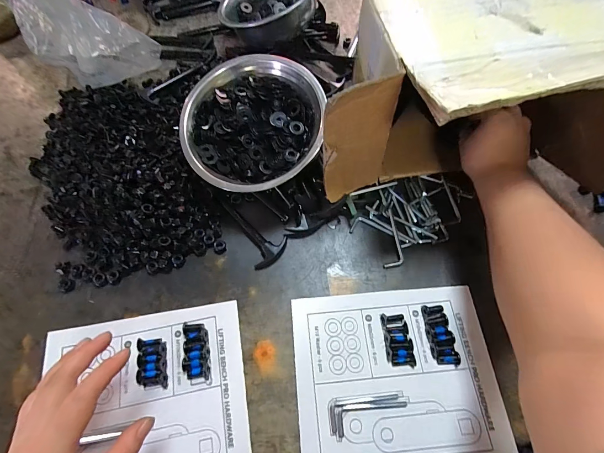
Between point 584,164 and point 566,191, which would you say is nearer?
point 584,164

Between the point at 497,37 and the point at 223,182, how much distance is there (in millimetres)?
324

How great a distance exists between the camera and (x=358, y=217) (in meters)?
0.432

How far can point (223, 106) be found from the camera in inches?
16.29

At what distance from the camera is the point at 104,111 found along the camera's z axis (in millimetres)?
482

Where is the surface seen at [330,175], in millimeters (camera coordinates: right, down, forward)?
(36, -63, 383)

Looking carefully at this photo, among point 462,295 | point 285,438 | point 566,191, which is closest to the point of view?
point 285,438

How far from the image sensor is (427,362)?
35.7 centimetres

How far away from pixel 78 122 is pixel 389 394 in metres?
0.557

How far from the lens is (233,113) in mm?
415

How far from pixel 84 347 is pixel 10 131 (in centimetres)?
43.4

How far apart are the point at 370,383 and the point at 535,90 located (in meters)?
0.319

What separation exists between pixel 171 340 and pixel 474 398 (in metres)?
0.350

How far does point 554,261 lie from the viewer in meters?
0.265

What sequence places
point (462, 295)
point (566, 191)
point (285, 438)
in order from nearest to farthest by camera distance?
point (285, 438) → point (462, 295) → point (566, 191)

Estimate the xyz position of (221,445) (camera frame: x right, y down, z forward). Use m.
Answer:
(-0.084, 0.230, 0.325)

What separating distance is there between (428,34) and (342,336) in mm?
342

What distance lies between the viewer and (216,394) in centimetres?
34.5

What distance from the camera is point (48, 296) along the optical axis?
39.2 cm

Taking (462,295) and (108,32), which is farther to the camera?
(108,32)

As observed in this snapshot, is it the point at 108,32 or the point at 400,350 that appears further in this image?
the point at 108,32

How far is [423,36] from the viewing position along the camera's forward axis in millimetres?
316

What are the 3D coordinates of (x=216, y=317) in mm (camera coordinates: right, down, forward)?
(-105, 111, 378)
